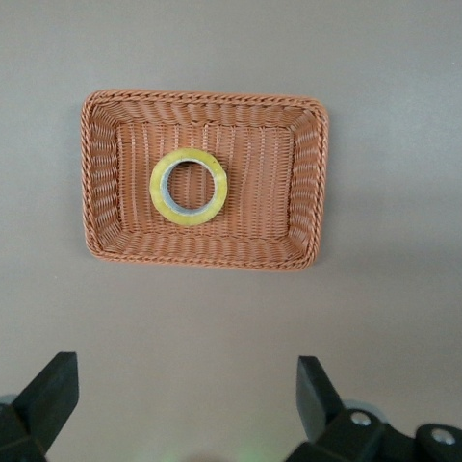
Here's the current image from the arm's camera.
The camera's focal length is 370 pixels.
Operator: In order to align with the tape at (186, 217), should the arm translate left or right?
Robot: left
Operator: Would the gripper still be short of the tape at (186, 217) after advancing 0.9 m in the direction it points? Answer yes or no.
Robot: no
